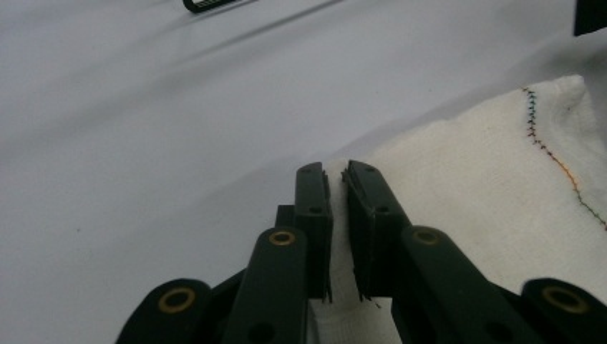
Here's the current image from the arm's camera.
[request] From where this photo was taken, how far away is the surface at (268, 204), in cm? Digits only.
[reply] 11.6
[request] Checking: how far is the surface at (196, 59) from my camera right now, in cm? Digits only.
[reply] 14.0
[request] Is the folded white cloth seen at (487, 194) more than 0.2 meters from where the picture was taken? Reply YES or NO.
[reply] NO
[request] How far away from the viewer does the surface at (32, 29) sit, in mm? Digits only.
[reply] 135
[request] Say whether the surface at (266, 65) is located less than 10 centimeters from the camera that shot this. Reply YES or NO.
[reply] NO
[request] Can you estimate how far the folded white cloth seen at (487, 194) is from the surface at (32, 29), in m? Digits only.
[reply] 0.194
